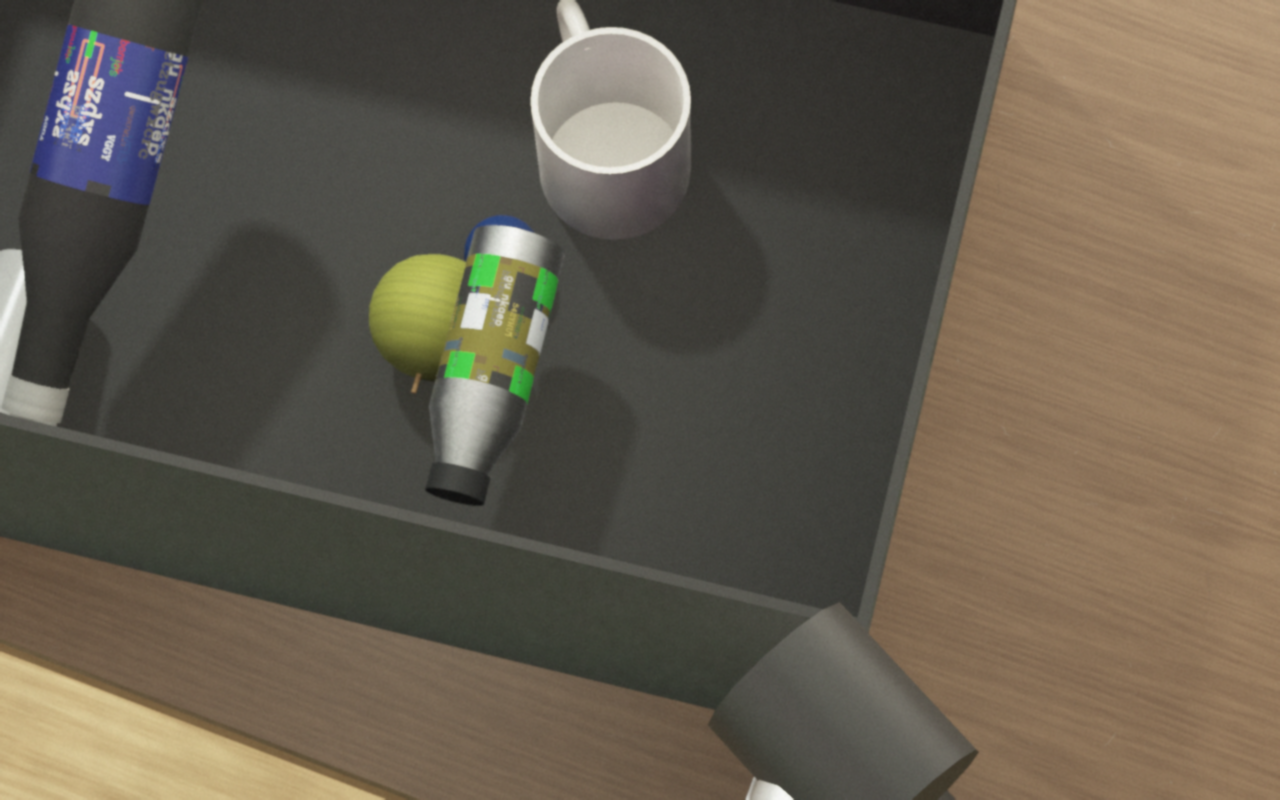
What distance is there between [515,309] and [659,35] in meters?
0.227

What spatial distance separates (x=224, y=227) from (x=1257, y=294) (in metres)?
0.544

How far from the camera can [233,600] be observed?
5.172ft

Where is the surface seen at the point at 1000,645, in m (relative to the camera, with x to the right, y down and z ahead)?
(0.182, 0.124, 1.562)

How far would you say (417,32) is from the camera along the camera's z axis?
167.3 cm

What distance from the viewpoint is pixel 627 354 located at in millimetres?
1612

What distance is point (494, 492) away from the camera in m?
1.589

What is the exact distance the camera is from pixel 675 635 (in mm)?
1430

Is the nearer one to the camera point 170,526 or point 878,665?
point 878,665

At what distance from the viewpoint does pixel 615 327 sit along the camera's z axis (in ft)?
5.305

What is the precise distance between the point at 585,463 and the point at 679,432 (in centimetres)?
5.1

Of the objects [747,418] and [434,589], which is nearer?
[434,589]

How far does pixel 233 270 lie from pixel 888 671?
590mm

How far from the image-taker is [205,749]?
8.185 feet

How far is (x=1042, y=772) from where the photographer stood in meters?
1.541

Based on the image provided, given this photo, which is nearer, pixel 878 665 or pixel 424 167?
pixel 878 665

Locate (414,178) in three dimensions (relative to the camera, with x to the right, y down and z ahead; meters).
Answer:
(-0.120, -0.118, 1.646)

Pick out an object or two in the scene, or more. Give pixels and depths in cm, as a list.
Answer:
- bottle [490, 357]: 151.0 cm
